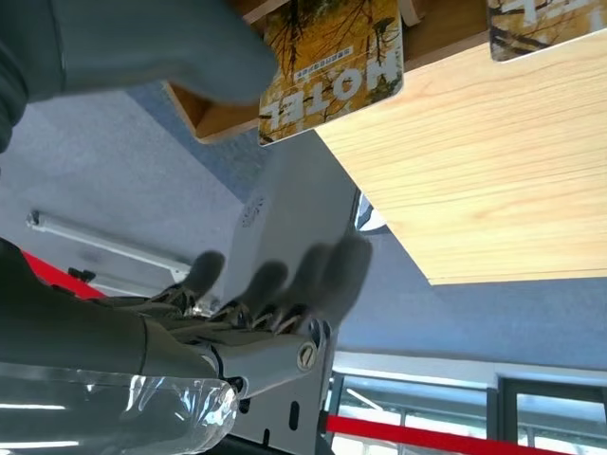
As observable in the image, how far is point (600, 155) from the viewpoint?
0.278m

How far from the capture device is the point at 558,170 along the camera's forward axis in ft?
0.968

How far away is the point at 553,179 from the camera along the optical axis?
0.995 ft

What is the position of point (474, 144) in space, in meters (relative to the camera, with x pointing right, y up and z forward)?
(0.115, 0.056, 0.287)

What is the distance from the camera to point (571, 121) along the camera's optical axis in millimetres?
259

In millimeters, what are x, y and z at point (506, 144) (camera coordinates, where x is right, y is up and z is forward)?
(135, 55, 282)

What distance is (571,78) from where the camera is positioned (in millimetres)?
235

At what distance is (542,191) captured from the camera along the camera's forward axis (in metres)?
0.315

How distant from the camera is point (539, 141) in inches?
10.88

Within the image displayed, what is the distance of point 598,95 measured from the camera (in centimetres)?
24.1

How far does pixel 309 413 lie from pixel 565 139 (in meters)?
0.544

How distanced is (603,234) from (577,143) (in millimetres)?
117

